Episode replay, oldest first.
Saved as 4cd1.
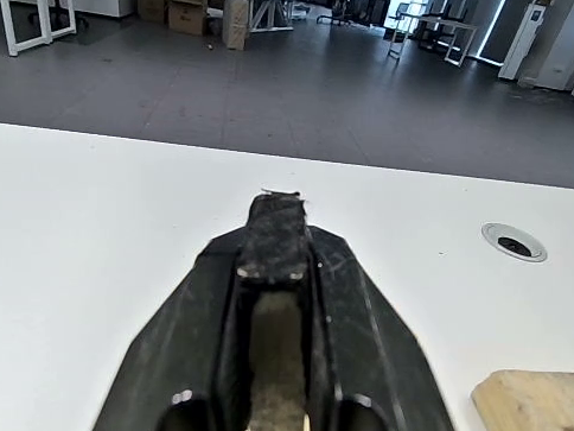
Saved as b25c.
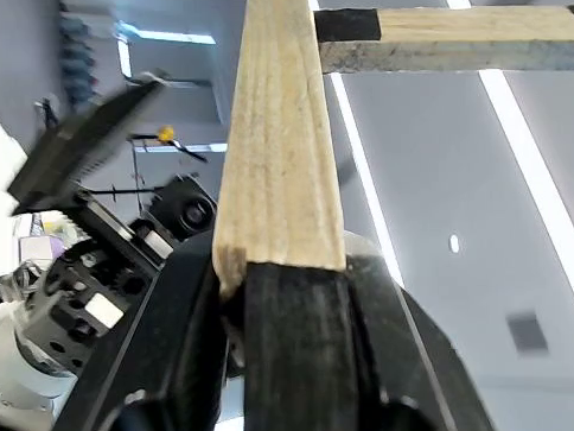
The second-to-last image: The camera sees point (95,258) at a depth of 23.1 cm.
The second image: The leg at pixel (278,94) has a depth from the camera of 8.9 cm.
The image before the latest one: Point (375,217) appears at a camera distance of 32.9 cm.
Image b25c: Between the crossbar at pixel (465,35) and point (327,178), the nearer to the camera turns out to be point (327,178).
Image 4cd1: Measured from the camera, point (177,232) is 26.4 cm away.
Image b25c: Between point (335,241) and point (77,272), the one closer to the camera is point (335,241).
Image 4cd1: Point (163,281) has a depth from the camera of 22.4 cm.
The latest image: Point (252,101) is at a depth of 8.7 cm.
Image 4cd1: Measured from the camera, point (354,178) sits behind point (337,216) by 6.5 cm.
